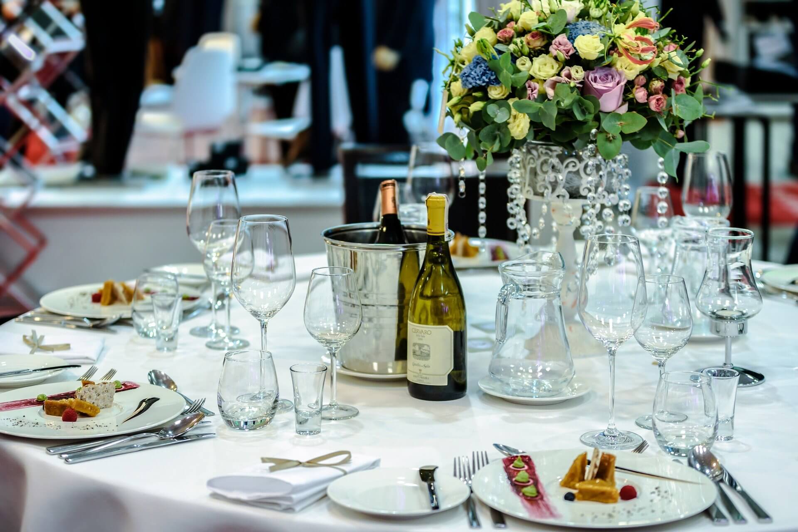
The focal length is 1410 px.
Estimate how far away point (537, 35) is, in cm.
209.6
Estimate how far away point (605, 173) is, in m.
2.135
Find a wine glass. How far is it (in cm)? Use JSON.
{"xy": [612, 314], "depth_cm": 179.0}
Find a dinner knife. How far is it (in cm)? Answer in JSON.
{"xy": [139, 447], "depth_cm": 175.4}
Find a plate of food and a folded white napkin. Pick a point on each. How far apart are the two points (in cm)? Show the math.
Plate of food: at (104, 300), depth ≈ 243.0 cm
Folded white napkin: at (286, 482), depth ≈ 160.2 cm
Difference in the image plane ≈ 42.2 cm
Depth difference = 243.0 - 160.2 = 82.8 cm
Distance = √(difference in the image plane² + depth difference²) = √(42.2² + 82.8²) = 92.9 cm
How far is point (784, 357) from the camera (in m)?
2.157
